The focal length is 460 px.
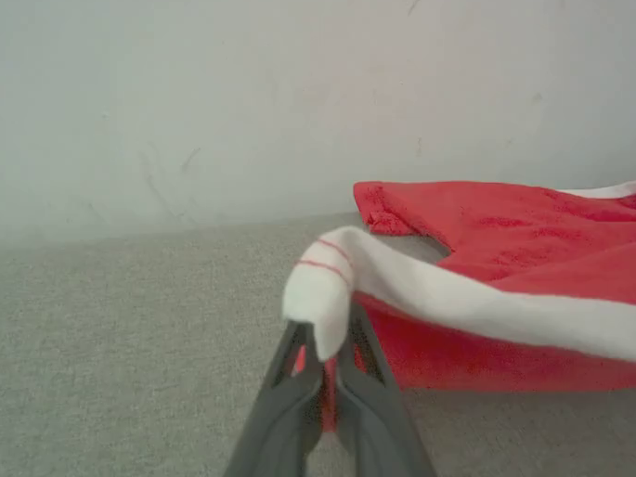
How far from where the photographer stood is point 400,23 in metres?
0.389

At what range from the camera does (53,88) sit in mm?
362

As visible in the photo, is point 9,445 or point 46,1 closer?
point 9,445

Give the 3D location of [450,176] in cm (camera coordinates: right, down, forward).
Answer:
(14.8, -6.9, 50.5)

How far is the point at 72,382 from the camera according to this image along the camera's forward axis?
22.9cm

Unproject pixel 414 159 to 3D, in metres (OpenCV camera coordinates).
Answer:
(0.102, -0.084, 0.480)

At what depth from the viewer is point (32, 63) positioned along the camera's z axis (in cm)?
34.8

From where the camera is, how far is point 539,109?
477 mm

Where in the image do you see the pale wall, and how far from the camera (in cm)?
(123, 68), 36.4 cm

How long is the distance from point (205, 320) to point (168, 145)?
0.699ft

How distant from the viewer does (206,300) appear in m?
0.274

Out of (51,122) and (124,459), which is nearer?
(124,459)

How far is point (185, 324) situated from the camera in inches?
10.13

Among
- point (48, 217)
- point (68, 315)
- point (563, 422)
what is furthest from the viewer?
point (48, 217)

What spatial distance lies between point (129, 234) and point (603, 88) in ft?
1.709

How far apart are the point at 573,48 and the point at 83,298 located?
48.4cm

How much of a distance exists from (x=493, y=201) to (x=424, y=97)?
0.510 ft

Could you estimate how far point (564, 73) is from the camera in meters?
0.456
